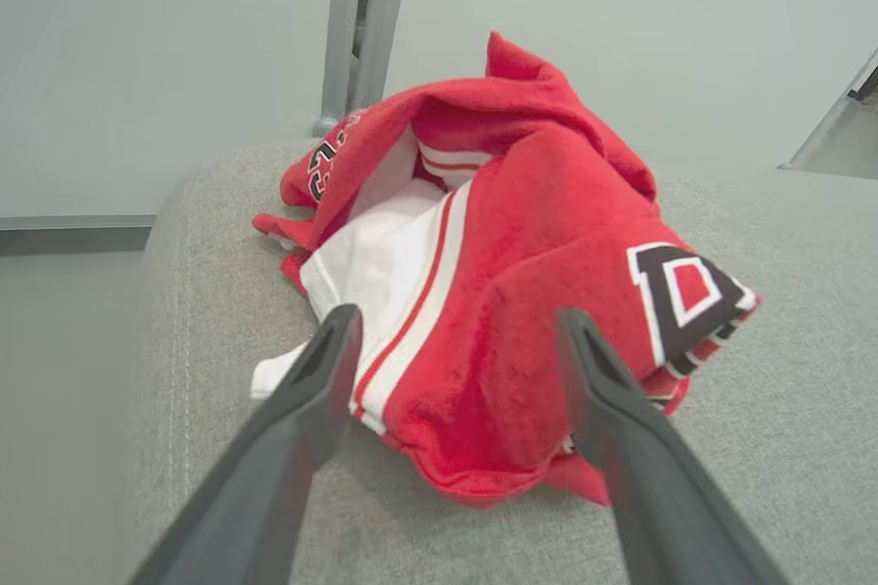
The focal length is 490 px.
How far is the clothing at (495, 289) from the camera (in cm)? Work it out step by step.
Real size: about 13.8 cm
Edge pixels: (356, 417), (639, 159)
Apparent size = sqrt((639 - 356)^2 + (417 - 159)^2) = 383 px
Depth = focal length * real size / apparent size = 490 * 13.8 / 383 = 17.7 cm
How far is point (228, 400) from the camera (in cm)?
22.0
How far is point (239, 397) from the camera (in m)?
0.22
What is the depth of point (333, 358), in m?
0.09
